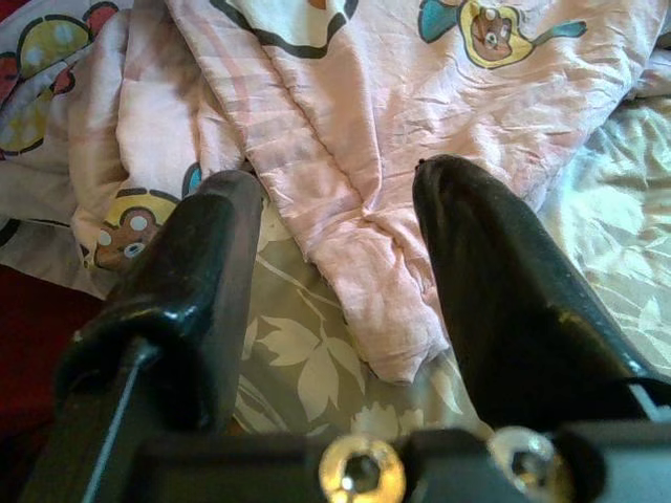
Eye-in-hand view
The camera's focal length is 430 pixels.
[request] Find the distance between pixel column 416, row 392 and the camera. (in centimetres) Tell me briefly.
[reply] Roughly 24.6 cm.
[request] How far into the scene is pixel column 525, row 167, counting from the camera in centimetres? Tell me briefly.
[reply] Its depth is about 27.3 cm.
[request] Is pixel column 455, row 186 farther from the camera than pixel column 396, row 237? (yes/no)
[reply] No
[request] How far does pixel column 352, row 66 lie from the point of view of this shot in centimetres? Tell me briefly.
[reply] Somewhere near 31.4 cm.
